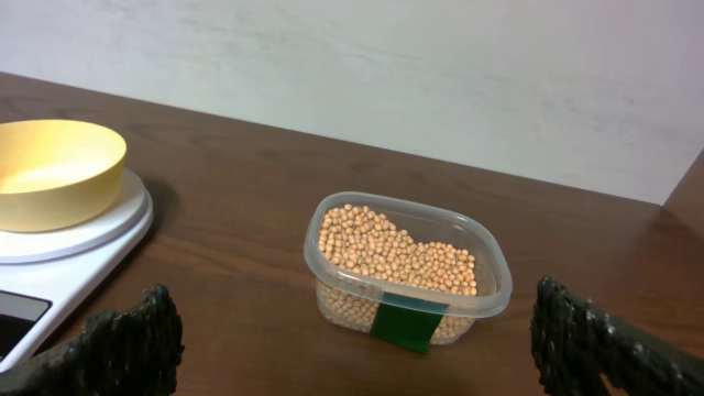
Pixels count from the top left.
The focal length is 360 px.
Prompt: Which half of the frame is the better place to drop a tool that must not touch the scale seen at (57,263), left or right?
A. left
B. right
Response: B

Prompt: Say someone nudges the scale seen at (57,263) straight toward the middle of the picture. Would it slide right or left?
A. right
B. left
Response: A

